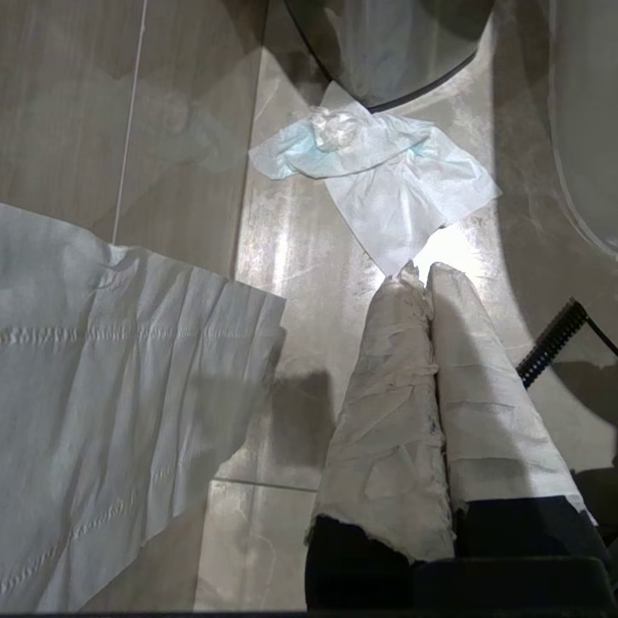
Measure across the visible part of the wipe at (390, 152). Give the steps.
Real size ≈ 13.5 cm
Opposite edges: (342, 213), (417, 120)
Apparent size = √((417 - 342)² + (213 - 120)²) = 119 px
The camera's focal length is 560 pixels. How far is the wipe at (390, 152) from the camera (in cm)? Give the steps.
Depth = focal length × real size / apparent size = 560 × 13.5 / 119 = 63.5 cm
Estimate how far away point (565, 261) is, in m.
0.63
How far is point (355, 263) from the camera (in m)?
0.63
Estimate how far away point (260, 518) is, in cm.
64.0
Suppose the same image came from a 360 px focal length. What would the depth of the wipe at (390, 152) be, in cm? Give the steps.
Depth = focal length × real size / apparent size = 360 × 13.5 / 119 = 40.8 cm
